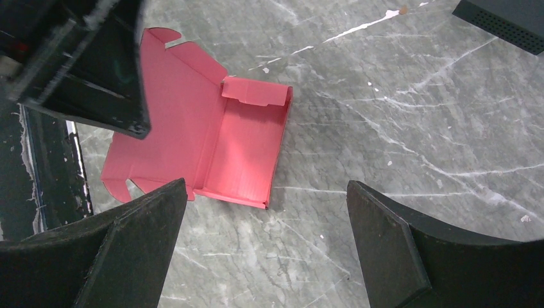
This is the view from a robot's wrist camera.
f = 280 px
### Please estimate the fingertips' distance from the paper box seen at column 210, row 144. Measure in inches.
Around 7.3 inches.

